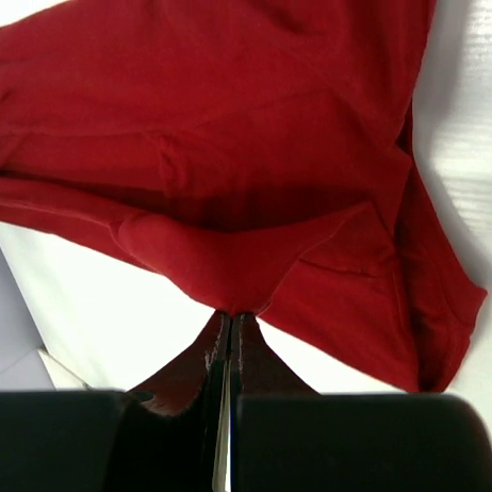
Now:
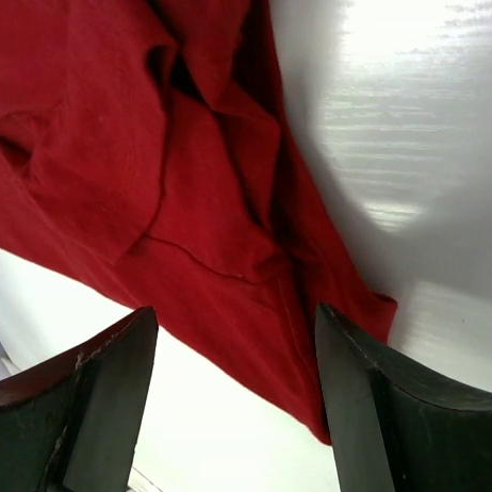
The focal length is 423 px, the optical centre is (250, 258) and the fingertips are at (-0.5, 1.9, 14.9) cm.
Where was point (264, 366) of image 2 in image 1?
[368, 343]
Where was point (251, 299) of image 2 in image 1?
[369, 288]
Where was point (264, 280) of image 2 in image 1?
[383, 273]
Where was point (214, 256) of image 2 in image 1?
[336, 256]
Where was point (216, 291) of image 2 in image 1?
[328, 284]
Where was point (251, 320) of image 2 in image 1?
[362, 305]
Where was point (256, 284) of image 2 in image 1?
[375, 277]
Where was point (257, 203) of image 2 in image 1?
[386, 217]
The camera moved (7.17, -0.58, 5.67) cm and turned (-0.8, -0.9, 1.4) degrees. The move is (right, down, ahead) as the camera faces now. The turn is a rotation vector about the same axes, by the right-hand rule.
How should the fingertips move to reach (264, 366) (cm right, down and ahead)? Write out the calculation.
Match in image 1: (368, 343)
Lens distortion: small
With the camera's turn undone = (368, 343) rotated by (0.8, 0.9, -1.4) degrees = (377, 334)
Parallax in x = 377 - 264 = 113 px
Pixels from centre = 377 - 250 = 127 px
Depth = (focal length * move right - pixels from centre * move ahead) / parallax = (423 * 7.17 - 127 * 5.67) / 113 = (3032.91 - 720.09) / 113 = 2312.82 / 113 = 20.5 cm
Right of the camera = (x - centre x) * depth / focal length = (264 - 250) * 20.5 / 423 = 0.7 cm
Down from the camera = (y - centre y) * depth / focal length = (366 - 258) * 20.5 / 423 = 5.2 cm
Offset = (right, down, depth) - fingertips = (0.7, 5.2, 20.5) - (-0.5, 1.9, 14.9) = (1.2, 3.3, 5.6) cm
Between the fingers? no
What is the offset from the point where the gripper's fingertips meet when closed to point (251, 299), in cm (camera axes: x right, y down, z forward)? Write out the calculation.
Match in image 1: (369, 288)
Lens distortion: small
With the camera's turn undone = (369, 288) rotated by (0.8, 0.9, -1.4) degrees = (377, 279)
Parallax in x = 377 - 251 = 126 px
Pixels from centre = 377 - 250 = 127 px
Depth = (focal length * move right - pixels from centre * move ahead) / parallax = (423 * 7.17 - 127 * 5.67) / 126 = (3032.91 - 720.09) / 126 = 2312.82 / 126 = 18.4 cm
Right of the camera = (x - centre x) * depth / focal length = (251 - 250) * 18.4 / 423 = 0.0 cm
Down from the camera = (y - centre y) * depth / focal length = (299 - 258) * 18.4 / 423 = 1.8 cm
Offset = (right, down, depth) - fingertips = (0.0, 1.8, 18.4) - (-0.5, 1.9, 14.9) = (0.5, -0.1, 3.5) cm
Between the fingers? no
